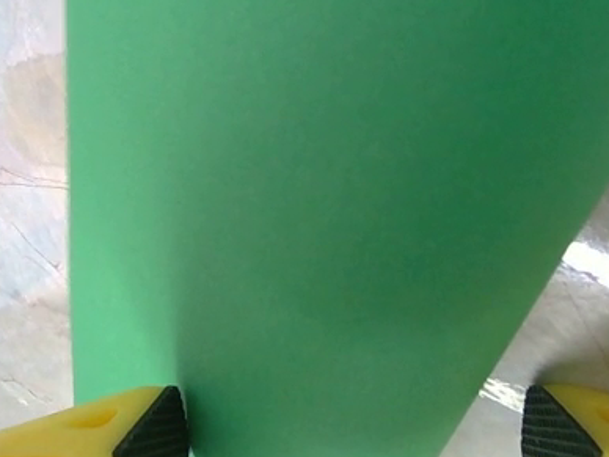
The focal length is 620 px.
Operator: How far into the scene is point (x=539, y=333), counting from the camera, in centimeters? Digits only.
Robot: 8.5
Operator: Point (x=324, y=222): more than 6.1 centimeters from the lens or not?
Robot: Yes
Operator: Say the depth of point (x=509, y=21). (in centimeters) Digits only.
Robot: 6.0
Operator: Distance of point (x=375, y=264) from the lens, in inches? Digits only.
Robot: 3.3
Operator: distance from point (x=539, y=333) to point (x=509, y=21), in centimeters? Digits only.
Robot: 4.5
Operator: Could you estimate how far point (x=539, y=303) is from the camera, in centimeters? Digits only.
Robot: 8.3
